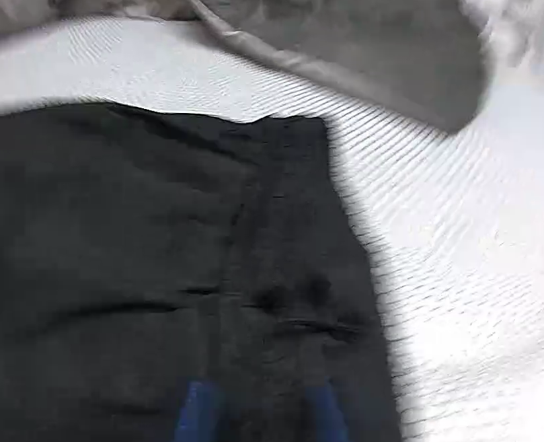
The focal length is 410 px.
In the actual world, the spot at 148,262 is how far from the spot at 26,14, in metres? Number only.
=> 0.722
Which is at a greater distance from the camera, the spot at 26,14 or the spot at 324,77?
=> spot at 26,14
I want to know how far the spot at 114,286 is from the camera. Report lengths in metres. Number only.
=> 0.186
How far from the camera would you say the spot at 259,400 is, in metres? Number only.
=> 0.152
